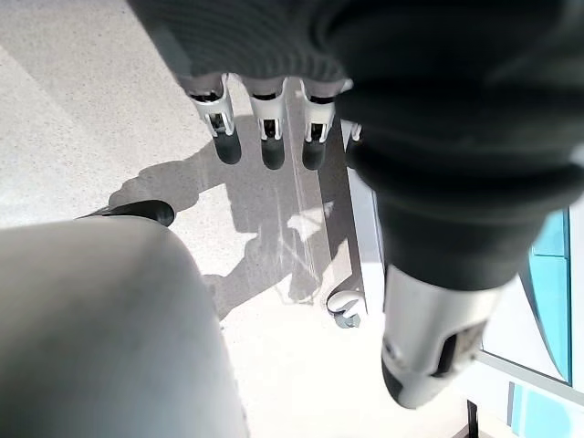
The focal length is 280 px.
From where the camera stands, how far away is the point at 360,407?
984mm

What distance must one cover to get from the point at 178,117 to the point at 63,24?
0.258 m

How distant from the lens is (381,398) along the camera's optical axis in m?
1.024

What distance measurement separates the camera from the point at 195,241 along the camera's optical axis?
0.696 m

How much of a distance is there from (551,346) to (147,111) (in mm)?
852

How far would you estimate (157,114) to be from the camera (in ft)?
2.105

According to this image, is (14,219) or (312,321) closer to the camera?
(14,219)

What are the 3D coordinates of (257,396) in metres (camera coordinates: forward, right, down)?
(0.804, -0.084, 0.439)

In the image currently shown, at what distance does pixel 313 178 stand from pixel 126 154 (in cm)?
47.6

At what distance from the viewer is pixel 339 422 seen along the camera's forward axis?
949 millimetres

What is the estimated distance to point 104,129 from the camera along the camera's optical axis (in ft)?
1.961

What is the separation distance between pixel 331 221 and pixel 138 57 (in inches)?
24.51

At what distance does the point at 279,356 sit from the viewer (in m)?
0.825

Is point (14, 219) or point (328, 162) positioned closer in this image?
point (14, 219)

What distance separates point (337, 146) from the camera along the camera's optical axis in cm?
82.6

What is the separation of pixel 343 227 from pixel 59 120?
730mm

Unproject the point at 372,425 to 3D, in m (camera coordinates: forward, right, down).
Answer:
(1.018, 0.310, 0.659)

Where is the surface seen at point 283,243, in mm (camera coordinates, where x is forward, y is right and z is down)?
(801, -11, 1)

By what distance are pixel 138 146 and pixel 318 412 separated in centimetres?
92.0

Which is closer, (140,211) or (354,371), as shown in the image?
(140,211)

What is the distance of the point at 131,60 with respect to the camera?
614 mm
